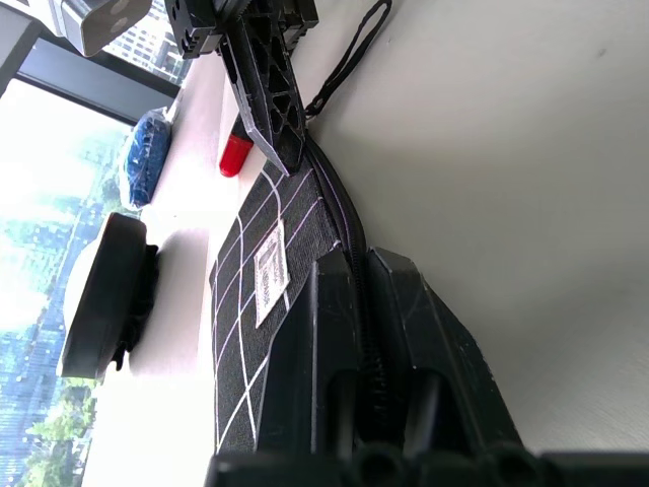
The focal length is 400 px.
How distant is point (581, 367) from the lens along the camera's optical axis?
0.273 feet

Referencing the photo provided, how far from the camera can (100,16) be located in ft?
0.537

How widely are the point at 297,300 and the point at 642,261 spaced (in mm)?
71

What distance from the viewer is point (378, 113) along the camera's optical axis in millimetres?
174

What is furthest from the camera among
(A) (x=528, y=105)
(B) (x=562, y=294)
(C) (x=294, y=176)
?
(C) (x=294, y=176)

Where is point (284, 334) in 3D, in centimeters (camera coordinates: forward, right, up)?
(7.0, -0.7, -1.5)

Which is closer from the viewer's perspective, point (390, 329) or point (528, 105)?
point (390, 329)

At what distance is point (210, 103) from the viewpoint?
49.3 cm

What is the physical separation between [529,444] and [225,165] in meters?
0.278

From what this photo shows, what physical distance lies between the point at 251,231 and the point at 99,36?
0.362ft

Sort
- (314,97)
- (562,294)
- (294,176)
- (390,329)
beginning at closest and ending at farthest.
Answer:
(390,329) < (562,294) < (294,176) < (314,97)

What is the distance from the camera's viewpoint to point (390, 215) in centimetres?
14.3

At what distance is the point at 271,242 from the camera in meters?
0.173

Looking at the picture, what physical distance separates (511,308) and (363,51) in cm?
15.3

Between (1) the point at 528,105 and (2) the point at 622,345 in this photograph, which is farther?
(1) the point at 528,105

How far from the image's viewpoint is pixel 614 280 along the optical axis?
8.4 centimetres

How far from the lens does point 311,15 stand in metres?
0.197

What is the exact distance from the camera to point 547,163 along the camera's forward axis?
0.339 ft

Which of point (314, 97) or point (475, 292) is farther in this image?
point (314, 97)

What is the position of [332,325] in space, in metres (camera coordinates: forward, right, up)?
(0.067, 0.001, -0.013)

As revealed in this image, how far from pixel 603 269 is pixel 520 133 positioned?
0.150ft

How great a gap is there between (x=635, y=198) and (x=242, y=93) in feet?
0.505

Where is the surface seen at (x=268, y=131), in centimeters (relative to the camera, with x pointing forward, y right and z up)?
(18.0, -2.5, 5.2)
